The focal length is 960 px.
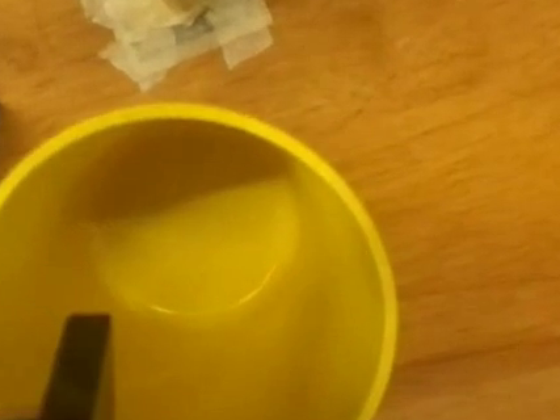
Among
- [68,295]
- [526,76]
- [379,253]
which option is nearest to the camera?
[379,253]

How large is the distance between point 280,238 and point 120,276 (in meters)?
0.043

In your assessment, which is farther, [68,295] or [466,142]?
[466,142]

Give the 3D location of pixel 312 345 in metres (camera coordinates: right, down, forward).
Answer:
(0.007, 0.030, 0.212)

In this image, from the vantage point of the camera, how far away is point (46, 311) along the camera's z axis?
205mm

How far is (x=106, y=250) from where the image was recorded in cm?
24.9

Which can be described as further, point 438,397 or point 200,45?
point 438,397

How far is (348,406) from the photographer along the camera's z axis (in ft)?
0.589

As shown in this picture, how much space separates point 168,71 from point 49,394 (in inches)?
5.16

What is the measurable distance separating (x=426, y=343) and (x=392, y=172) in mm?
47

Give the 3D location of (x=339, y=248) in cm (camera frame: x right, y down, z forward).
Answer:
(1.2, 0.8, 20.6)

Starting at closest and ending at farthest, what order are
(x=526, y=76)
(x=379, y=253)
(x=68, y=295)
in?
1. (x=379, y=253)
2. (x=68, y=295)
3. (x=526, y=76)

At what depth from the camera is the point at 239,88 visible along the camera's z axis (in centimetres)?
24.3

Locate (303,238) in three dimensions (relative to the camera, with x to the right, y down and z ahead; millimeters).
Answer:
(6, 7, 243)

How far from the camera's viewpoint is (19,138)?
24.4cm

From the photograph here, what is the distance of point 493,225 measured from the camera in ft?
0.832

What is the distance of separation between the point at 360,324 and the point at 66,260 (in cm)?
7.7

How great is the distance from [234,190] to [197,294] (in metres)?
0.030

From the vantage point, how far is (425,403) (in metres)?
0.263

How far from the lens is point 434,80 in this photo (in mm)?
245

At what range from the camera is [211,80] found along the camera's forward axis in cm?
24.3

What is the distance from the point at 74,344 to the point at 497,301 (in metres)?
0.146

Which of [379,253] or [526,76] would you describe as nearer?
[379,253]
